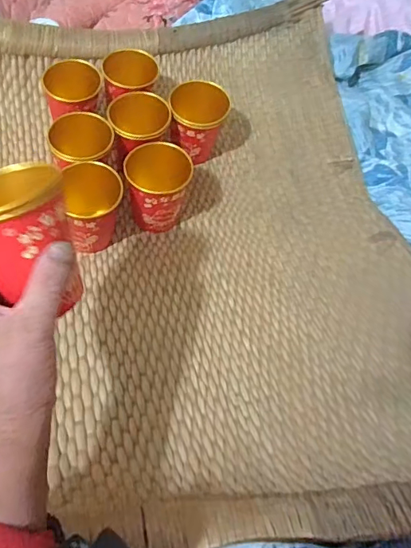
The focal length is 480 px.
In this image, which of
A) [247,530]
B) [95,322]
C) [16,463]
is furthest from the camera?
[95,322]

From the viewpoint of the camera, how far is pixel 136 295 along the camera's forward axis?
0.518 metres

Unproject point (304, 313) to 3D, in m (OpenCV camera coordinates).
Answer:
(0.091, 0.031, 0.529)

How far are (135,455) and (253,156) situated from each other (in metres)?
0.379

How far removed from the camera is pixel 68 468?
16.58 inches

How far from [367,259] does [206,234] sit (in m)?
0.168

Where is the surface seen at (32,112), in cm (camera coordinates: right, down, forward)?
(-24.0, -22.4, 60.7)

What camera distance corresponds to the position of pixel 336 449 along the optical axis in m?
0.458

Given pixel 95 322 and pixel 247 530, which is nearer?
pixel 247 530

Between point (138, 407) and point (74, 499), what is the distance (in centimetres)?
9.7

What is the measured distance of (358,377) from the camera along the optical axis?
1.607ft

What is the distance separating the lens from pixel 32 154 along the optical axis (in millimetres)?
576

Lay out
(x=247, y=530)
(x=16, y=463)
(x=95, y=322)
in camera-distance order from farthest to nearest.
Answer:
1. (x=95, y=322)
2. (x=247, y=530)
3. (x=16, y=463)

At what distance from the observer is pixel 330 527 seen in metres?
0.375

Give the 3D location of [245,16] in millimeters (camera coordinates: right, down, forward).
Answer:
(56, -380, 673)

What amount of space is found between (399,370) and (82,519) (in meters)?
0.298

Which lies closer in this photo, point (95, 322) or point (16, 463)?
point (16, 463)

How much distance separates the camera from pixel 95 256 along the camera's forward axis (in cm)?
52.9

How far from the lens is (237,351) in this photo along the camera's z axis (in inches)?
19.94

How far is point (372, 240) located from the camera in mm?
561

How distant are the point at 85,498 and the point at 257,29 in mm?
627

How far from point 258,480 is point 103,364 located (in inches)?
6.39
